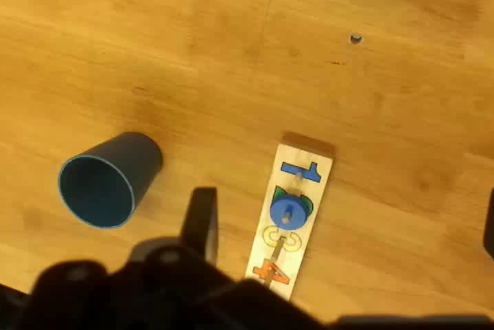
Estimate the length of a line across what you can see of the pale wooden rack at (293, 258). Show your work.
Actual size ≈ 5.3 cm
Opposite edges: (261, 211), (312, 224)
Apparent size = √((312 - 261)² + (224 - 211)²) = 53 px
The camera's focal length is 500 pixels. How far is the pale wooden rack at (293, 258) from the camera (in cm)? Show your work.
Distance from the camera = focal length · actual size / apparent size = 500 · 5.3 / 53 = 50.0 cm
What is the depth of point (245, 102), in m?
0.474
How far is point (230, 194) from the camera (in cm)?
52.0
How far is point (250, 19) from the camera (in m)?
0.440
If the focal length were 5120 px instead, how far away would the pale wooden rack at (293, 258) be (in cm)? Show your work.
Distance from the camera = focal length · actual size / apparent size = 5120 · 5.3 / 53 = 512.0 cm
